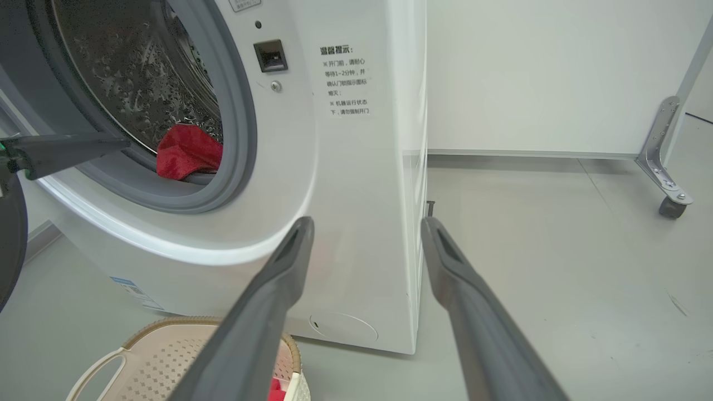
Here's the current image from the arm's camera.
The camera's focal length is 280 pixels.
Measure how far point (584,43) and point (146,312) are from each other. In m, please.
Approx. 1.108 metres.
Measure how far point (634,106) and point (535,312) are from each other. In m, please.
Approx. 0.550 metres.
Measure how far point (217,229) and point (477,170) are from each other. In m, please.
Approx. 0.743 metres.
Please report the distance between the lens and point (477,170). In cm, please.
Approx. 83.3 centimetres.
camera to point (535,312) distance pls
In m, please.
Approx. 0.475 metres.
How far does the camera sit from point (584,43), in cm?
Approx. 56.1 centimetres.
